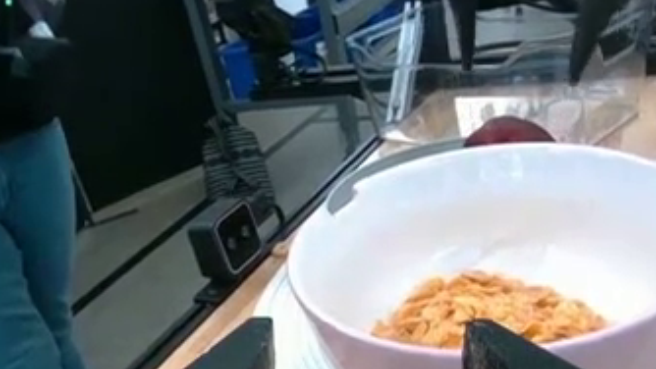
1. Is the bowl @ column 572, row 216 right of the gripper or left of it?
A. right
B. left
A.
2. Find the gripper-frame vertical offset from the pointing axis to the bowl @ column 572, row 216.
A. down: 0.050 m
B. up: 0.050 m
A.
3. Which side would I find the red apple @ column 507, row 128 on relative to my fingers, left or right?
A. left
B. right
B.
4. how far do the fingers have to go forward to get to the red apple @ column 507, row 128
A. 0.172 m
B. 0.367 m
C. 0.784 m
B.
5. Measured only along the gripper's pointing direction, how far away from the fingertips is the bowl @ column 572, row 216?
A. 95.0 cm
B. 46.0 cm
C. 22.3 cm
C.
